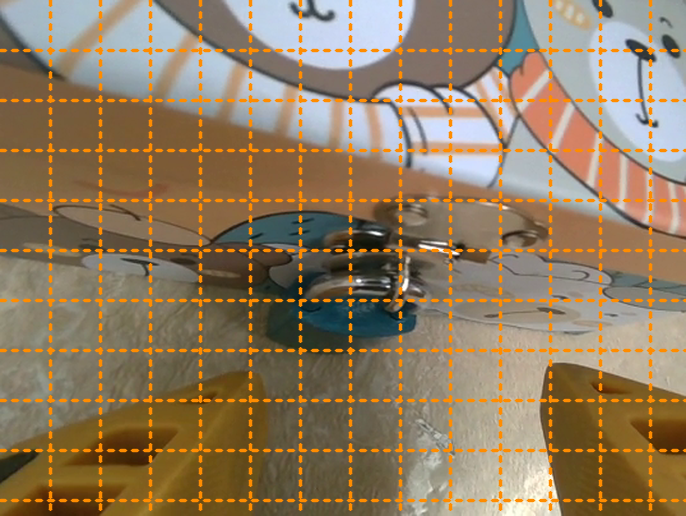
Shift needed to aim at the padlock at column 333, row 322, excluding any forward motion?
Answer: left: 0.012m / up: 0.013m
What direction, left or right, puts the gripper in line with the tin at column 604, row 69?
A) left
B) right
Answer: B)
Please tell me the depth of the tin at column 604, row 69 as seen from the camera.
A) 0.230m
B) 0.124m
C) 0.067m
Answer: C)
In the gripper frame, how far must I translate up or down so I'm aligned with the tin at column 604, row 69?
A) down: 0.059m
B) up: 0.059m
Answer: B)
